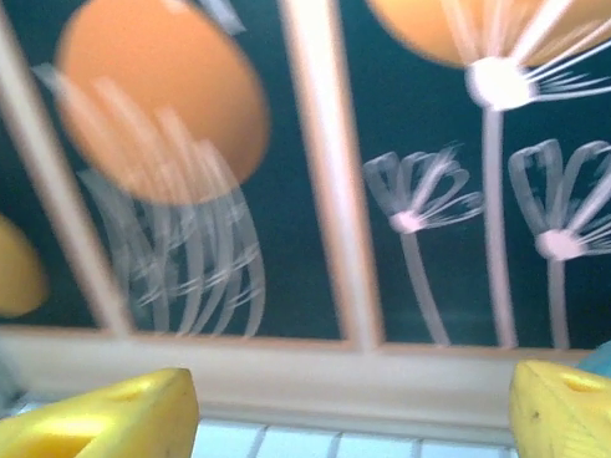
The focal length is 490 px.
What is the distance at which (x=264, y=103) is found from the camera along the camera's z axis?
18.81 inches

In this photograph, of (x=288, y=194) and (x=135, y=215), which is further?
(x=135, y=215)

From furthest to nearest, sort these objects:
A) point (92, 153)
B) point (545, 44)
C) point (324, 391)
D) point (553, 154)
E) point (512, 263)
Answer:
1. point (324, 391)
2. point (92, 153)
3. point (512, 263)
4. point (553, 154)
5. point (545, 44)

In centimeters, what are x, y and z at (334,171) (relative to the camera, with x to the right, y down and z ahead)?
(2.9, -5.8, 49.2)

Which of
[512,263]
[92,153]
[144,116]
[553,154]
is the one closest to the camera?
[553,154]

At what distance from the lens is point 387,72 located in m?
0.429

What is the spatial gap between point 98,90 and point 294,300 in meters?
0.315

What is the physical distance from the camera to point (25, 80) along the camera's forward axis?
54.3 centimetres

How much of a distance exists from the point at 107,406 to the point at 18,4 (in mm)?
555

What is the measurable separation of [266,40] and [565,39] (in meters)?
0.255

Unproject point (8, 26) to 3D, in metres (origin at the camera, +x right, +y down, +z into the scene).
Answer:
(-0.306, -0.209, 0.516)

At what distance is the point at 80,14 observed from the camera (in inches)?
19.13

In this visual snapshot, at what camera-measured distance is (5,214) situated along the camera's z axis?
25.85 inches

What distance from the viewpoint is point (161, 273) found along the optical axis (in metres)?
0.632

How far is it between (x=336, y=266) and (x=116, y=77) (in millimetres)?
304

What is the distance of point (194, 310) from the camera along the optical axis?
0.648 meters

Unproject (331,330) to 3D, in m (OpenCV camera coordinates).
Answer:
(0.032, 0.122, 0.600)

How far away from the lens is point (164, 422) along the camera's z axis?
3.23 inches

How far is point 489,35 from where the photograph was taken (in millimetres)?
389

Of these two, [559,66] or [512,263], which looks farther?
[512,263]

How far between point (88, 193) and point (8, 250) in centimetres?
18.7

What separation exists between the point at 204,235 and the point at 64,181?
7.19 inches
